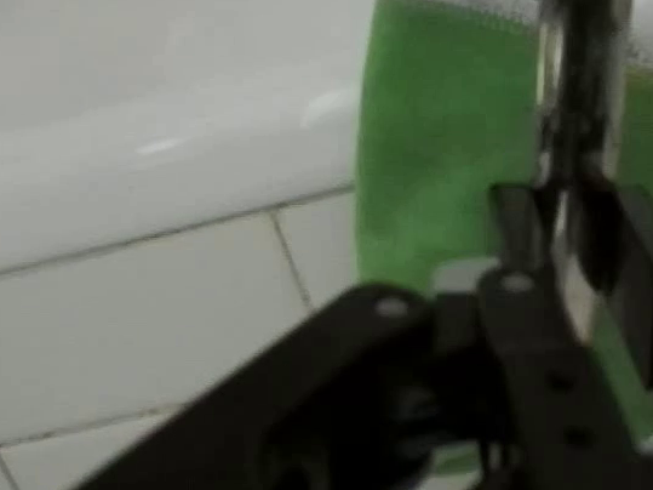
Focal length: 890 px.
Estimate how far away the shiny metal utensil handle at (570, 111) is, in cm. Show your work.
Actual span: about 1.6 cm
Opposite edges: (538, 108), (621, 117)
Span in the image = sqrt((621 - 538)^2 + (117 - 108)^2) = 83 px
Distance = focal length * actual span / span in the image = 890 * 1.6 / 83 = 17.2 cm
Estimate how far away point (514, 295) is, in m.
0.12
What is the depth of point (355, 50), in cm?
22.3
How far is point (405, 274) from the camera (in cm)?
22.0
